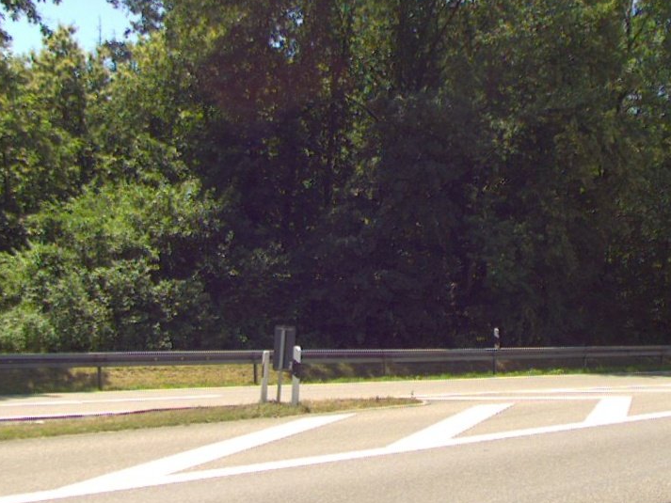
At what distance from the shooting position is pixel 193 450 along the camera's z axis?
33.2ft

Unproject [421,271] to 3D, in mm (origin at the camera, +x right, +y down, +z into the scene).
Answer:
(3023, 687, 33478)

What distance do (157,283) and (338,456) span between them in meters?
20.7

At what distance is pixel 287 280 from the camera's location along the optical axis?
3345cm

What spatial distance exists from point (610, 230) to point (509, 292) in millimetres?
7498

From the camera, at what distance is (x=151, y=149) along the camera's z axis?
43.5m

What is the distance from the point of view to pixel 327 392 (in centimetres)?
1884

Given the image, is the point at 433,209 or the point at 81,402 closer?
the point at 81,402

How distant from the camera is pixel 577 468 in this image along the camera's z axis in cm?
913

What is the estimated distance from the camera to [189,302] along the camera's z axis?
3080 centimetres

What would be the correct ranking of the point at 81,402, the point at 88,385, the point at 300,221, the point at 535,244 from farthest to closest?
the point at 300,221, the point at 535,244, the point at 88,385, the point at 81,402

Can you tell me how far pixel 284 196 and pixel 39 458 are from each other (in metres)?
27.8

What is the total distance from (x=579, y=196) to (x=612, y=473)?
33.1 m

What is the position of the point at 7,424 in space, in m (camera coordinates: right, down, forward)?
(-4.77, 2.41, 13.23)

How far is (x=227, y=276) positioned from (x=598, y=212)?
1686 cm

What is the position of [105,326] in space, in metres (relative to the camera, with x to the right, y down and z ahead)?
(-7.12, 2.26, 28.62)

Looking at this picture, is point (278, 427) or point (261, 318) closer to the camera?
point (278, 427)

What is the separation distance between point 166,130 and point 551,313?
23.0 metres

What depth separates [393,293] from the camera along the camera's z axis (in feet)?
105

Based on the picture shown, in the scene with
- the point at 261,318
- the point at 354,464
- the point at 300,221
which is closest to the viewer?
the point at 354,464

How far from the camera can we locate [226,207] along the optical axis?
33541 mm

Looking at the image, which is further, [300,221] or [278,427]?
[300,221]

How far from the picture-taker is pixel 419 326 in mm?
33985
